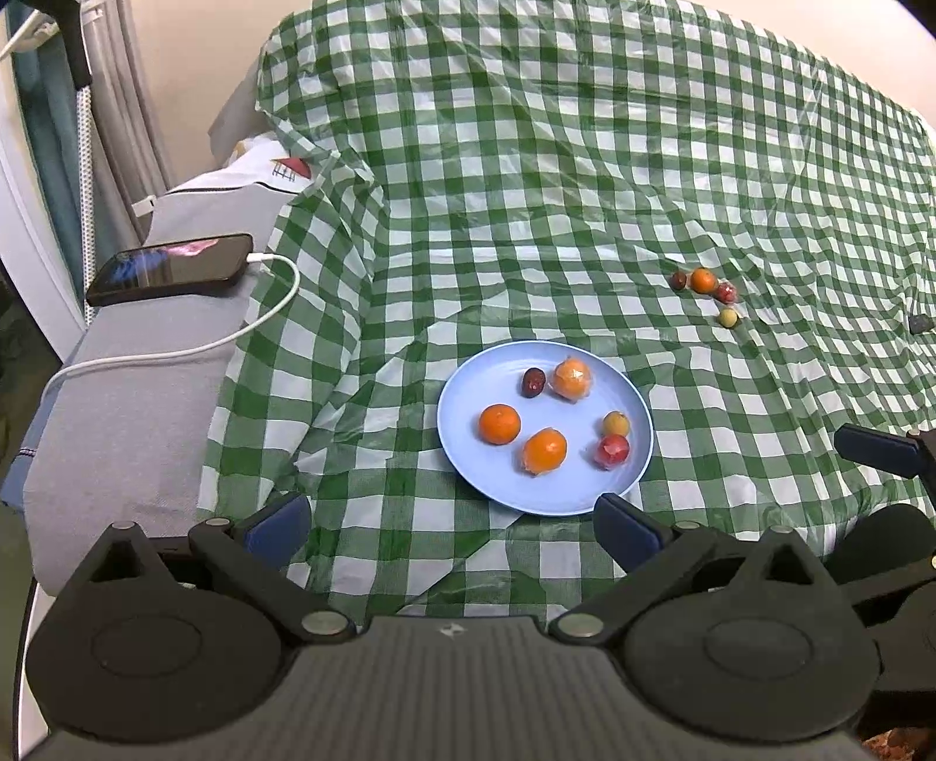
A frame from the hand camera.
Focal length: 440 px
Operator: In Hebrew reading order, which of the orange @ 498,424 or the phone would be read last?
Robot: the phone
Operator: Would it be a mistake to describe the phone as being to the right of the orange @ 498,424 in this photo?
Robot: yes
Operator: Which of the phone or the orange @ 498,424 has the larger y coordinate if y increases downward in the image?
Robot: the orange
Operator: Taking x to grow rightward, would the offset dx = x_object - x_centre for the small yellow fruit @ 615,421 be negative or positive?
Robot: positive
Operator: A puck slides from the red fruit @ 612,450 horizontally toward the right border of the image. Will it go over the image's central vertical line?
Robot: no
